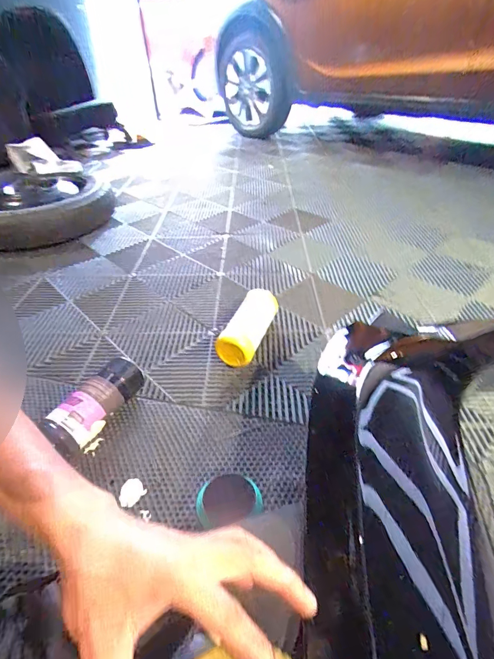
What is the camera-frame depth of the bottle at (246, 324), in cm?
81.5
